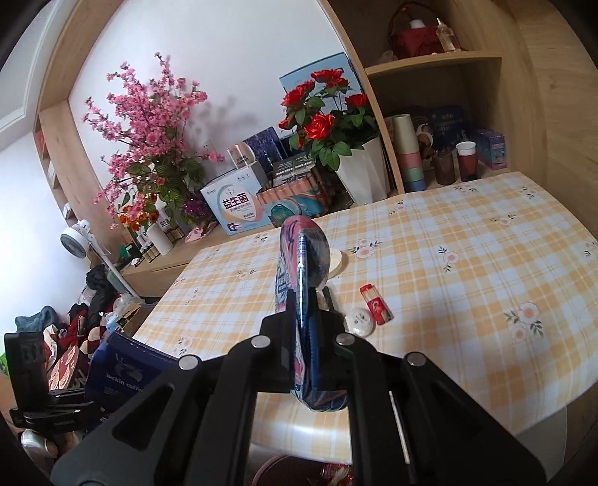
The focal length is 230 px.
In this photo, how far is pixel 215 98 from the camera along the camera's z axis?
89.1 centimetres

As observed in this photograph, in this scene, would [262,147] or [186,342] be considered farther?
[262,147]

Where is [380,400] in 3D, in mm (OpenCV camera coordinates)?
(22, 43, 48)

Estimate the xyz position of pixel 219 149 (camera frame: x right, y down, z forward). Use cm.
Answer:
(-40.4, -45.5, 105.0)

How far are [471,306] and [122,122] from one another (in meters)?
1.380

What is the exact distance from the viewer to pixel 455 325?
239mm

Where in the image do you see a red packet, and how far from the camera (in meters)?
(376, 305), 0.323 meters

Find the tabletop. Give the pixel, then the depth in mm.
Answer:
(467,262), 310 mm

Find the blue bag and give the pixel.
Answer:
(123, 370)

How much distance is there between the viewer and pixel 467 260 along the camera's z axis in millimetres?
314

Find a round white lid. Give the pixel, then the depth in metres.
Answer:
(359, 322), 0.305 metres

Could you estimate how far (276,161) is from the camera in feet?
2.760

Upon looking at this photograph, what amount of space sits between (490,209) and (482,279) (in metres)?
0.214

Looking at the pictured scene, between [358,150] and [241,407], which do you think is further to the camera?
[358,150]

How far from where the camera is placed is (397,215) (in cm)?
51.4

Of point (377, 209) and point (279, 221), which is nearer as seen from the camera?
point (377, 209)

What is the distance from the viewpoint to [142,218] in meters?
1.111

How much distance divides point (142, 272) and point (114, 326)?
0.413 meters

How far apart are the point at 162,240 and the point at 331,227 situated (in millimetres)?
1088

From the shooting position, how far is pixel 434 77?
58.4cm

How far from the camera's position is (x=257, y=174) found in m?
0.777
